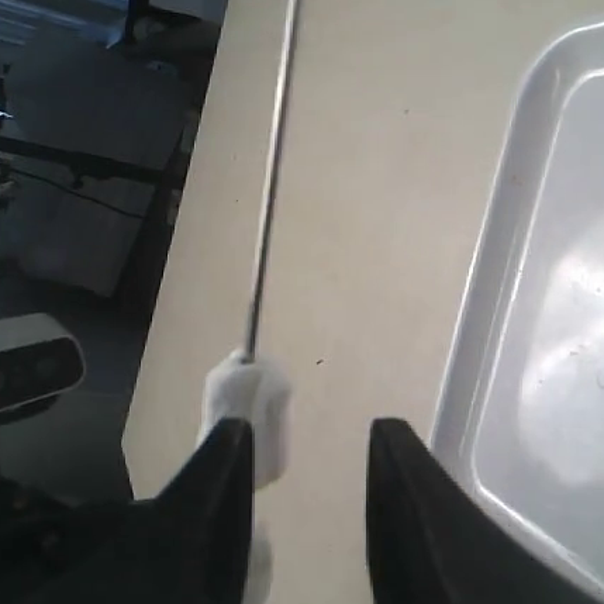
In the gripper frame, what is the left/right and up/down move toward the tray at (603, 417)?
right by 90 millimeters / down by 42 millimeters
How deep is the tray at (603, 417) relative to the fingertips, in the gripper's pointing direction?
85 millimeters
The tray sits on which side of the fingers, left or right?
right
